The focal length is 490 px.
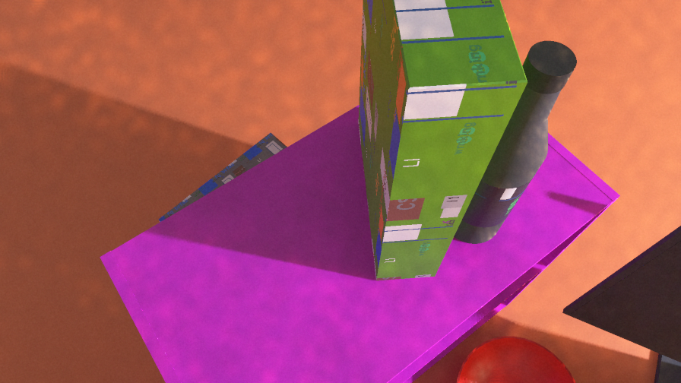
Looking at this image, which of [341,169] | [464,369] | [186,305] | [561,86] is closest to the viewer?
[561,86]

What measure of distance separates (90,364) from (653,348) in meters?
0.904

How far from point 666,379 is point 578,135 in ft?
1.620

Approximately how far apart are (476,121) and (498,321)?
690mm

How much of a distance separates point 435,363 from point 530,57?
632 millimetres

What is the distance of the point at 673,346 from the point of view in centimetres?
71.5

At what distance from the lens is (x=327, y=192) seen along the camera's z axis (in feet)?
1.739

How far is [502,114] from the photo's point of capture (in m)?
0.258

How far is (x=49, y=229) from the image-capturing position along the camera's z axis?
95.9 centimetres

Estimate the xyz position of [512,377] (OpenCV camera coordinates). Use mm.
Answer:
(285, 307, 816)

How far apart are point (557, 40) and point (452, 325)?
0.970 metres

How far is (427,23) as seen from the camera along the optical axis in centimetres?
25.5

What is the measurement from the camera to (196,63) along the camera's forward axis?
45.77 inches

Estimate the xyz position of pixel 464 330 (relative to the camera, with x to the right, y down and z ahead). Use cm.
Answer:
(16.4, 18.4, 65.3)

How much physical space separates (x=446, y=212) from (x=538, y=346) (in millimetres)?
558

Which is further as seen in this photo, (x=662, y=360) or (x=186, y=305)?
(x=662, y=360)

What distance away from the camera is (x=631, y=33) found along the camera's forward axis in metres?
1.197

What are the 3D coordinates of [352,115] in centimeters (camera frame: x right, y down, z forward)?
(1.4, -8.9, 57.9)

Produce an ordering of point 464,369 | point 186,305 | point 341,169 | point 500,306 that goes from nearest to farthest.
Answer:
point 186,305, point 341,169, point 464,369, point 500,306

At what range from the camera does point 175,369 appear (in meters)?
0.444

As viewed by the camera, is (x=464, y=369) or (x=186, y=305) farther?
(x=464, y=369)

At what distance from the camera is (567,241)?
2.048 ft
